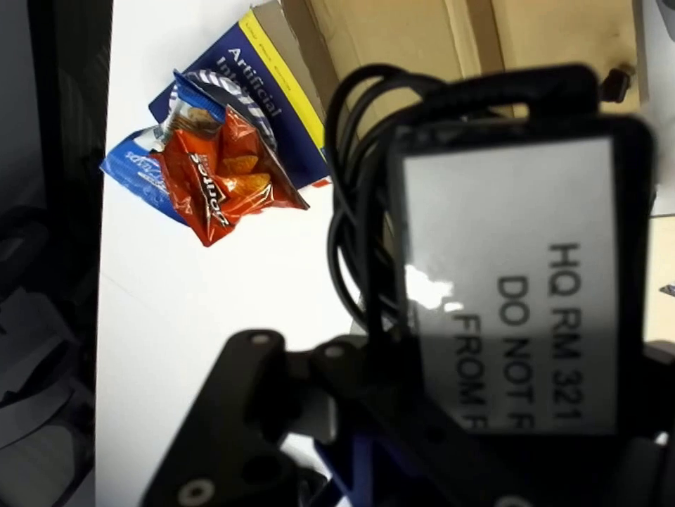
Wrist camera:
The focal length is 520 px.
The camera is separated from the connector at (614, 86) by 1.3 feet.
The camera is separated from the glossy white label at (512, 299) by 0.3 feet.
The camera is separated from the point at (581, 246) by 0.3 feet.
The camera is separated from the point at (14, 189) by 7.2 feet.
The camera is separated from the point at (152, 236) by 3.0 feet.
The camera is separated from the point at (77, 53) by 6.4 feet.
